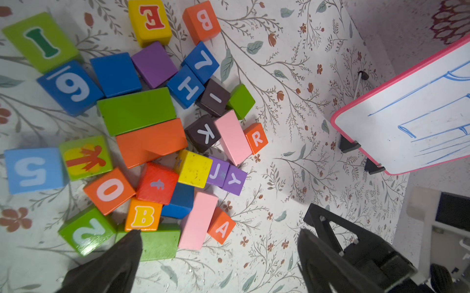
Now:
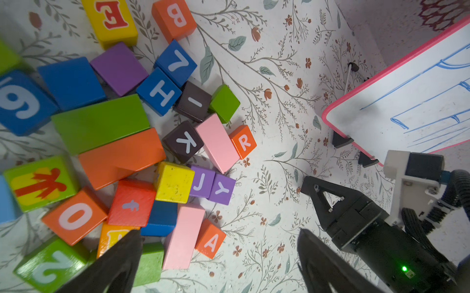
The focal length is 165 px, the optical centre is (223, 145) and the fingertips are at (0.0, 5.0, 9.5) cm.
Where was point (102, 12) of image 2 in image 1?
[144, 15]
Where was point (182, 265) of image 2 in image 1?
[195, 246]
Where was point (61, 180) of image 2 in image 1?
[101, 156]
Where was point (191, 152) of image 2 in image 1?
[209, 143]
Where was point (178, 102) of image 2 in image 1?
[201, 97]
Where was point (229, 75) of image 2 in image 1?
[246, 76]
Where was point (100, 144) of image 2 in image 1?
[134, 128]
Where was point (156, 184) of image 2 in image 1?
[178, 169]
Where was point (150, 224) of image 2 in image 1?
[171, 204]
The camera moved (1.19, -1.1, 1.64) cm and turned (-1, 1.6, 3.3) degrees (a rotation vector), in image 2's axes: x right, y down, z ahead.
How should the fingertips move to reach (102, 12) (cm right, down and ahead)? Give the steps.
Same point in image 1: (144, 15)
Lens distortion: small
With the camera's turn undone = (144, 15) rotated by (1, -1.6, -3.3) degrees = (129, 13)
Parallax in x = 129 - 102 = 27 px
Pixels from centre = 129 - 223 = -94 px
Depth = (focal length · move right - pixels from centre · move ahead) / parallax = (165 · 1.19 - (-94) · 1.64) / 27 = (196.35 - (-154.16)) / 27 = 350.51 / 27 = 13.0 cm
Right of the camera ≈ -9.6 cm
Down from the camera ≈ -9.9 cm
From the fingertips = (right, down, depth) - fingertips = (-9.6, -9.9, 13.0) - (0.0, 5.0, 9.5) = (-9.6, -14.9, 3.5) cm
Between the fingers? no
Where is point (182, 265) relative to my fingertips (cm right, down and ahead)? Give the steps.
Same point in image 1: (195, 246)
Lens distortion: small
With the camera's turn undone = (195, 246) rotated by (1, -1.6, -3.3) degrees = (196, 244)
Parallax in y = 244 - 265 = -21 px
Pixels from centre = 244 - 145 = 99 px
Depth = (focal length · move down - pixels from centre · move ahead) / parallax = (165 · (-1.1) - 99 · 1.64) / (-21) = (-181.5 - 162.36) / (-21) = -343.86 / (-21) = 16.4 cm
Right of the camera ≈ -4.1 cm
Down from the camera ≈ 11.2 cm
From the fingertips = (right, down, depth) - fingertips = (-4.1, 11.2, 16.4) - (0.0, 5.0, 9.5) = (-4.1, 6.2, 6.9) cm
Between the fingers? no
